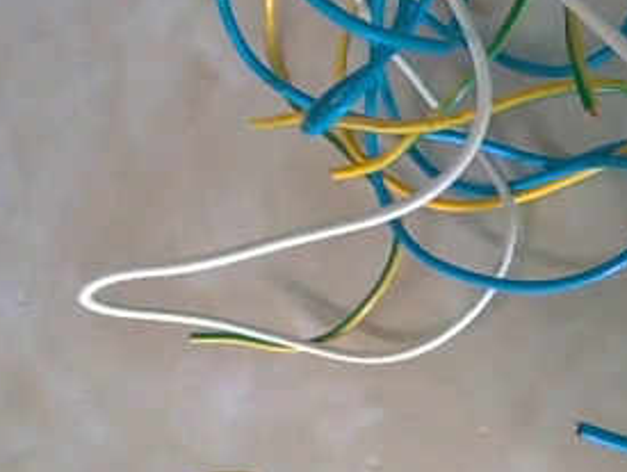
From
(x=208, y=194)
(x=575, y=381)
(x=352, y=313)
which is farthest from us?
(x=208, y=194)

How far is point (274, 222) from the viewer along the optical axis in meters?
0.180

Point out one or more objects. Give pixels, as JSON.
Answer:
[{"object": "cables", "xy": [432, 103]}]

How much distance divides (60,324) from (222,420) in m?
0.054

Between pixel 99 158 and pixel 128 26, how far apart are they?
1.22 inches

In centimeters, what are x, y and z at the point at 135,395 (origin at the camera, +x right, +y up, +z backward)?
(-3.7, -3.3, -20.1)

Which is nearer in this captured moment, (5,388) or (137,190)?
(137,190)

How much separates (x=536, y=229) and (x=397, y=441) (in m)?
0.045

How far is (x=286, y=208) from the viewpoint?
7.04 inches

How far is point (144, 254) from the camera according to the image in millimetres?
203

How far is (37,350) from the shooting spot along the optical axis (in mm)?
223

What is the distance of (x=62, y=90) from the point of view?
22.6 cm

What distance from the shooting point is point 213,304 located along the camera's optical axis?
189 millimetres

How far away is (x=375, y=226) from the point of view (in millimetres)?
165

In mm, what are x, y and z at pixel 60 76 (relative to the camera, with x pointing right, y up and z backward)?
(-60, 39, -227)

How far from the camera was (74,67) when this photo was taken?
22.3cm

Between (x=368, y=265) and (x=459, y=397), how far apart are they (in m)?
0.030

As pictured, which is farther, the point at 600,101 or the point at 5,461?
the point at 5,461
